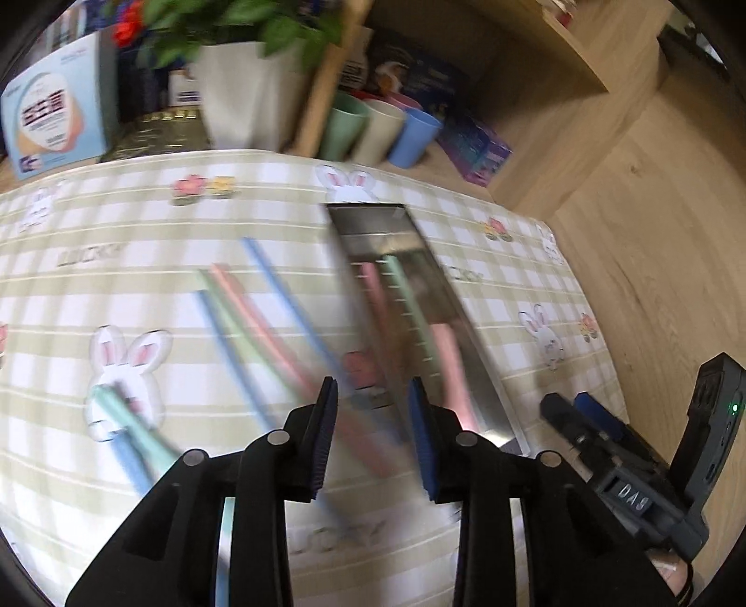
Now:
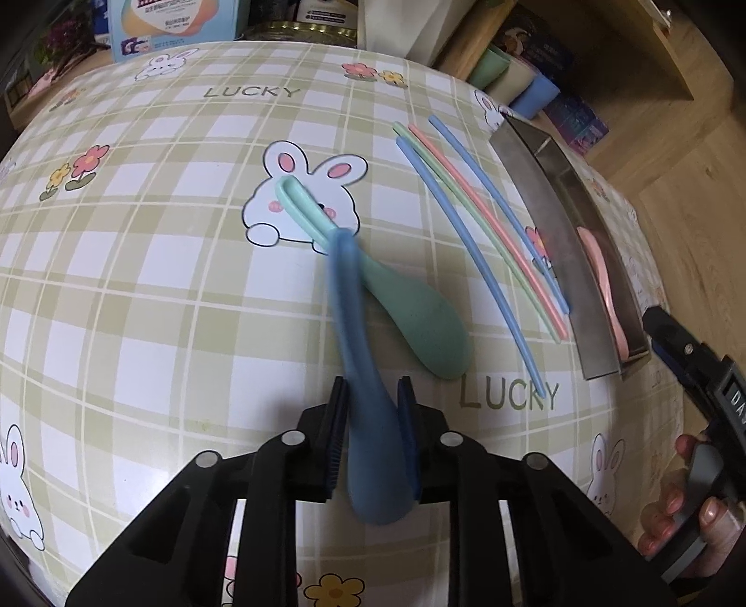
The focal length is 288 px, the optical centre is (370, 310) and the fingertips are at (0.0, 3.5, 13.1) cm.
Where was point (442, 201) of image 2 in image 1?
[229, 364]
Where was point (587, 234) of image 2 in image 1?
[438, 329]
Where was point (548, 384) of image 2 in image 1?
[365, 525]
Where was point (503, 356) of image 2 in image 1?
[299, 512]
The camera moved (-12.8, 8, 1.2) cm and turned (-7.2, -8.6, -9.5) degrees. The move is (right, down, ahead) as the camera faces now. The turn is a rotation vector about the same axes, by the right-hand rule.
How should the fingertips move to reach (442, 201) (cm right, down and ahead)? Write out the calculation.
Match in image 1: (229, 364)
Lens distortion: too large to triangulate
Depth ≈ 19.4 cm
Right of the camera ≈ 5.2 cm
Down from the camera ≈ -8.0 cm
From the fingertips = (right, down, depth) − fingertips = (5.2, -8.0, 19.4) − (0.0, 3.5, 13.1) = (5.2, -11.5, 6.3) cm
Between the fingers? no
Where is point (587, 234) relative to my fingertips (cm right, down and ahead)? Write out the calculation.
Match in image 1: (438, 329)
Lens distortion: too large to triangulate
Depth ≈ 22.5 cm
Right of the camera ≈ 22.2 cm
Down from the camera ≈ -7.8 cm
From the fingertips = (right, down, depth) − fingertips = (22.2, -7.8, 22.5) − (0.0, 3.5, 13.1) = (22.2, -11.3, 9.4) cm
Between the fingers? no
